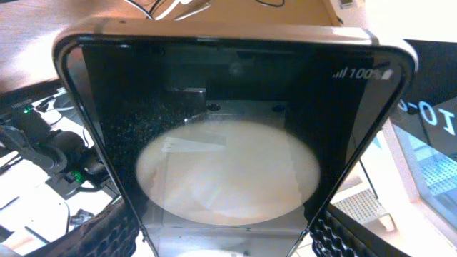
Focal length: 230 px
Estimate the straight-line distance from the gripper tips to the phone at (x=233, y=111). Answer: Looks like 5.0 centimetres.
